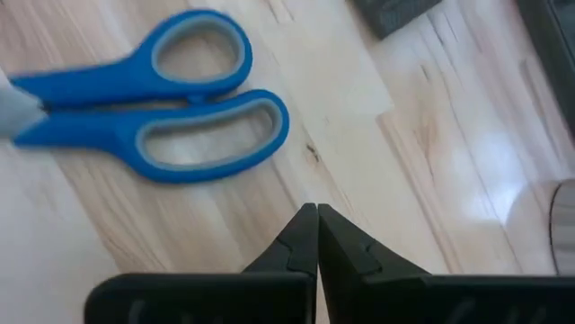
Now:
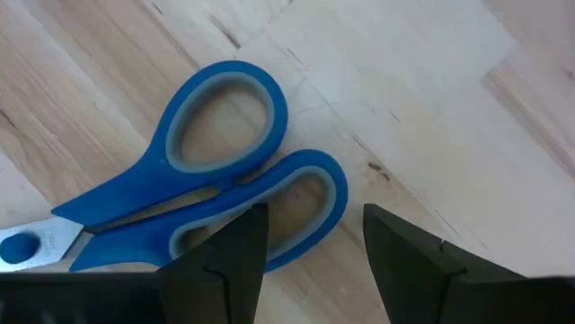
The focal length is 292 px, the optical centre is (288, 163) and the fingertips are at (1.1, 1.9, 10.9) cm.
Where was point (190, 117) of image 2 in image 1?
[176, 41]
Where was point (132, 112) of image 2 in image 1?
[132, 33]
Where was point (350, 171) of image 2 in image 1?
[294, 145]
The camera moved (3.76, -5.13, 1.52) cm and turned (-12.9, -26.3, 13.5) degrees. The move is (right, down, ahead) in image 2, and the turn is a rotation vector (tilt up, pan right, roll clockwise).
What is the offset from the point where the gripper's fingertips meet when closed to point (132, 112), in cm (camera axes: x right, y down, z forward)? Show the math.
In image 1: (132, 33)
Lens distortion: small
With the camera's turn undone = (132, 33) rotated by (12.9, 26.3, -13.5) degrees = (239, -3)
Disparity in y = -3 − 112 = -115 px
Pixels from centre = -3 − 163 = -166 px
Depth = (focal length × move down − pixels from centre × move ahead) ÷ disparity = (292 × (-5.13) − (-166) × 1.52) ÷ (-115) = (-1497.96 − (-252.32)) ÷ (-115) = -1245.64 ÷ (-115) = 10.8 cm
Right of the camera = (x − centre x) × depth ÷ focal length = (132 − 288) × 10.8 ÷ 292 = -5.8 cm
Down from the camera = (y − centre y) × depth ÷ focal length = (112 − 163) × 10.8 ÷ 292 = -1.9 cm
From the fingertips = (right, down, depth) − fingertips = (-5.8, -1.9, 10.8) − (1.1, 1.9, 10.9) = (-6.9, -3.8, -0.1) cm
Is that point where the fingertips would close? no
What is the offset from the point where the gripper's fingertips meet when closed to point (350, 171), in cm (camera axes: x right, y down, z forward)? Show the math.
In image 1: (294, 145)
Lens distortion: small
With the camera's turn undone = (294, 145) rotated by (12.9, 26.3, -13.5) degrees = (428, 51)
Disparity in y = 51 − 171 = -120 px
Pixels from centre = 51 − 163 = -112 px
Depth = (focal length × move down − pixels from centre × move ahead) ÷ disparity = (292 × (-5.13) − (-112) × 1.52) ÷ (-120) = (-1497.96 − (-170.24)) ÷ (-120) = -1327.72 ÷ (-120) = 11.1 cm
Right of the camera = (x − centre x) × depth ÷ focal length = (350 − 288) × 11.1 ÷ 292 = 2.4 cm
Down from the camera = (y − centre y) × depth ÷ focal length = (171 − 163) × 11.1 ÷ 292 = 0.3 cm
From the fingertips = (right, down, depth) − fingertips = (2.4, 0.3, 11.1) − (1.1, 1.9, 10.9) = (1.3, -1.6, 0.2) cm
Is that point where the fingertips would close? maybe
